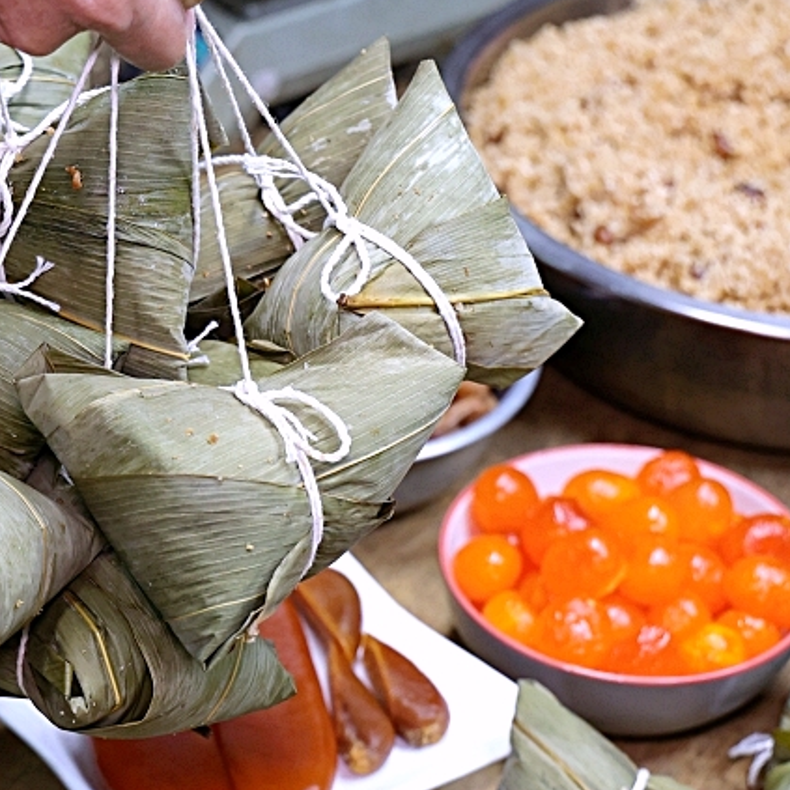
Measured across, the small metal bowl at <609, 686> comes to 5.0 inches.
